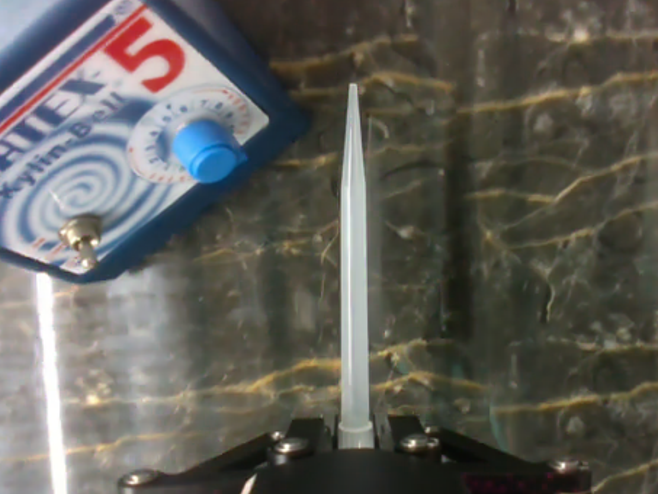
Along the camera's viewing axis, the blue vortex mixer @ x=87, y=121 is 22 centimetres out.
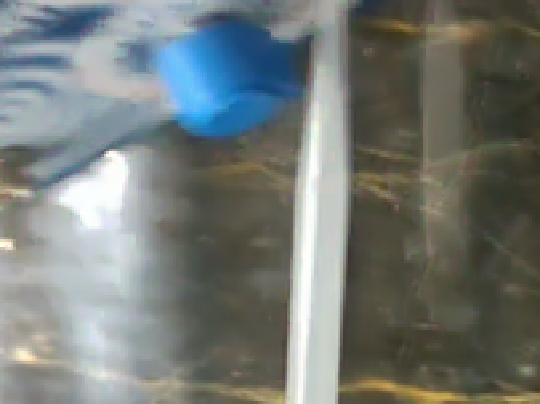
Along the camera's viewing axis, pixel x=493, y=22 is 29 centimetres out.
